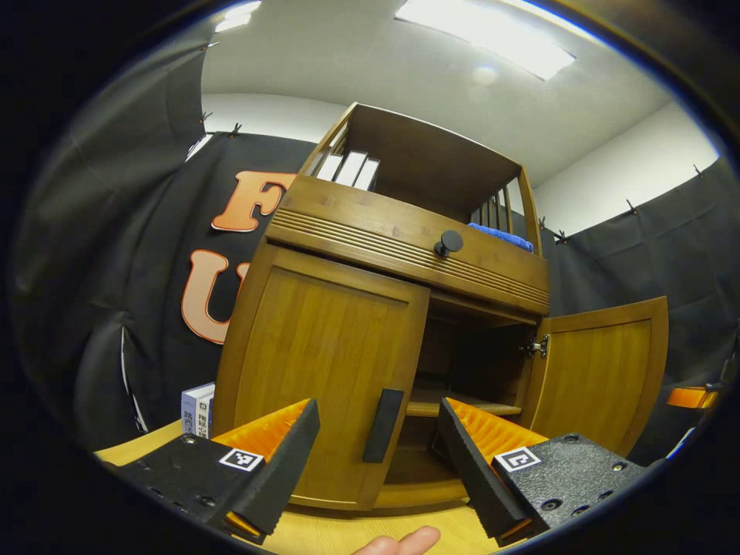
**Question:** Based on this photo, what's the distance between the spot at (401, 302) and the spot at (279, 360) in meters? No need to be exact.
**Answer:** 0.20

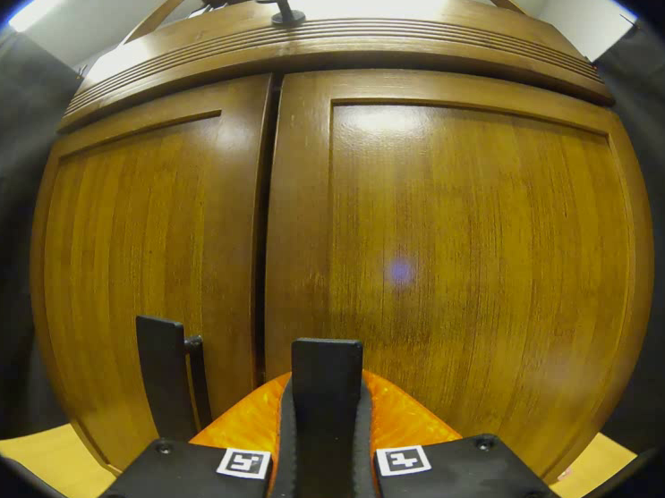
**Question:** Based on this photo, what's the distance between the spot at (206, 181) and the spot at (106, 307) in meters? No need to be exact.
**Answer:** 0.15

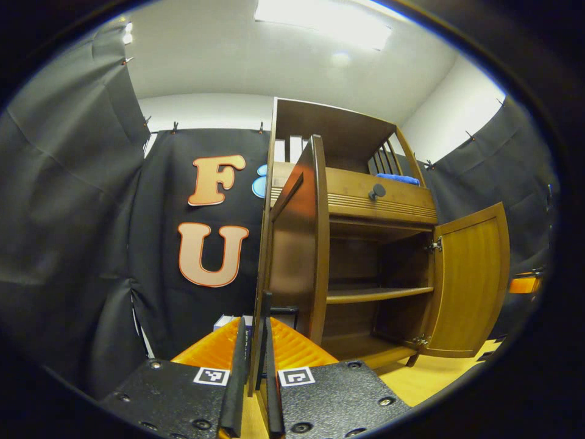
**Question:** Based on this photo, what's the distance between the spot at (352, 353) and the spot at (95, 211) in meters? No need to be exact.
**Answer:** 1.10

